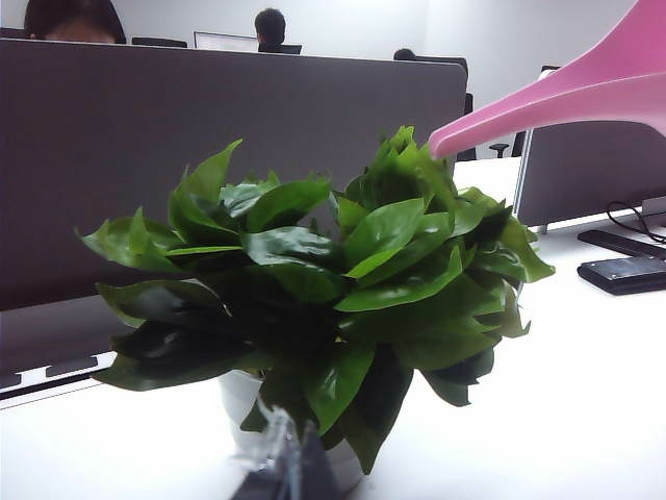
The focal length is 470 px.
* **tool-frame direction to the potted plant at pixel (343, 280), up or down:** down
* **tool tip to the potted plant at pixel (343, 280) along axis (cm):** 14.6
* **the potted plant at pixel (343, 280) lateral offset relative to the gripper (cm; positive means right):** 0.9
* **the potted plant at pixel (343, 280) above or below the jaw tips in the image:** above
